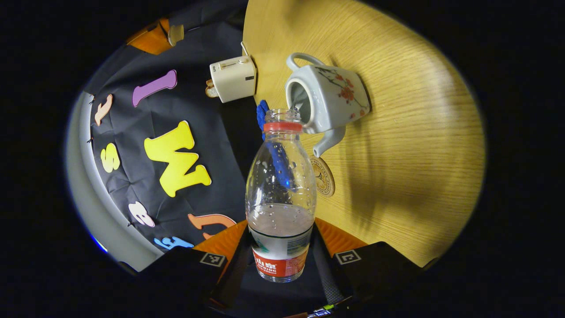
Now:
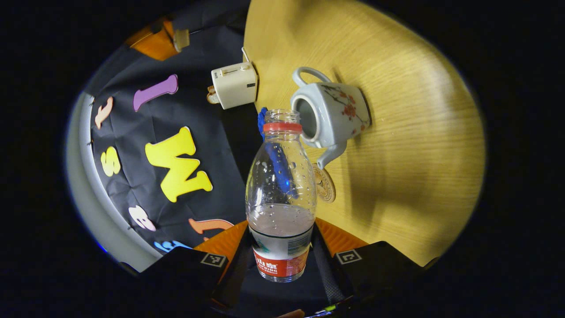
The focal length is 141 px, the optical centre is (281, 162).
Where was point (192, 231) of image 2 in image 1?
[191, 227]
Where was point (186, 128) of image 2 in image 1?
[185, 122]
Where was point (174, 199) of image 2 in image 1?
[172, 194]
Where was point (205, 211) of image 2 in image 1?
[204, 206]
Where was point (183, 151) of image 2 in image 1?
[182, 145]
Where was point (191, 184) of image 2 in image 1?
[190, 179]
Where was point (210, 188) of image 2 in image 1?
[209, 182]
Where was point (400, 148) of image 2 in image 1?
[400, 141]
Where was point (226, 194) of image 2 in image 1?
[225, 188]
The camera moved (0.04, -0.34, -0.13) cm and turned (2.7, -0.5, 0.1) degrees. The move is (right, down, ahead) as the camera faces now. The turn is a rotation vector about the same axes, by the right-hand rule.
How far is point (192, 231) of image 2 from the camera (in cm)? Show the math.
Same point in image 1: (191, 227)
Lens distortion: too large to triangulate
Depth ≈ 57.0 cm
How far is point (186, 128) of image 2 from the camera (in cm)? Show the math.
Same point in image 1: (185, 122)
Lens distortion: too large to triangulate
Depth ≈ 51.2 cm
